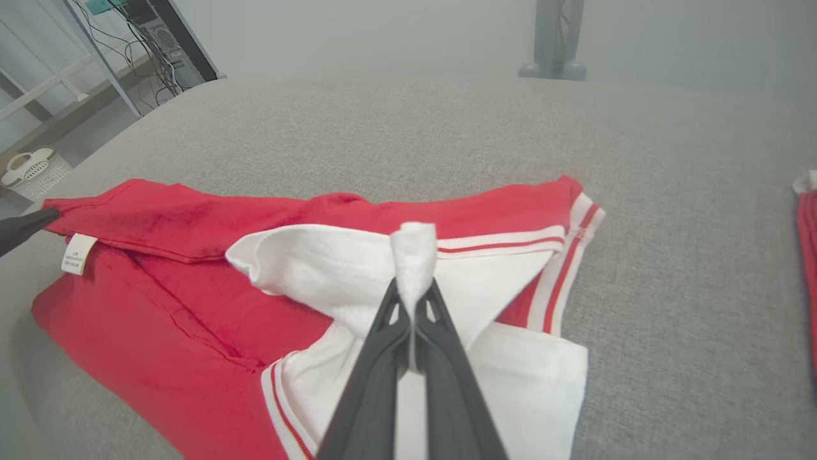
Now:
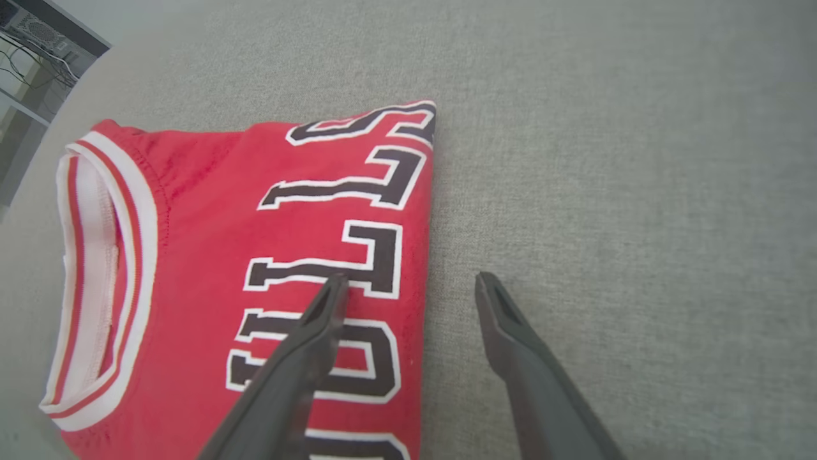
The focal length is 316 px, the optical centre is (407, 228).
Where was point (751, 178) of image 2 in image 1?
[629, 334]
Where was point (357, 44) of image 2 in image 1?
[407, 157]
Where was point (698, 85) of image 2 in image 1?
[615, 263]
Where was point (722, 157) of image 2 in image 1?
[615, 314]
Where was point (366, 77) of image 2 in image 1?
[406, 181]
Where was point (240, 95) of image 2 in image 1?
[313, 159]
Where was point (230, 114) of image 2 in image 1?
[301, 169]
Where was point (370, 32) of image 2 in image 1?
[419, 152]
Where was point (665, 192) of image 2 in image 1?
[571, 325]
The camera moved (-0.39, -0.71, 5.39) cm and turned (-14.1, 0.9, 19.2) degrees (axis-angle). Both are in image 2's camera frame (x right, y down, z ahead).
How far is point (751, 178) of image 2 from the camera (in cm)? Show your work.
Match in image 1: (629, 334)
Lens distortion: too large to triangulate
Estimated depth ≈ 9.5 cm
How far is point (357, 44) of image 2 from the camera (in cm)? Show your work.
Match in image 1: (407, 157)
Lens distortion: small
Corrected for the turn = (407, 157) rotated by (14.1, -0.9, -19.2) degrees = (363, 75)
Parallax in y = 75 − 44 = 31 px
Pixels from centre = 75 − 228 = -153 px
Depth = (focal length × move down − pixels from centre × move ahead) / parallax = (316 × (-0.71) − (-153) × 5.39) / 31 = (-224.36 − (-824.67)) / 31 = 600.31 / 31 = 19.4 cm
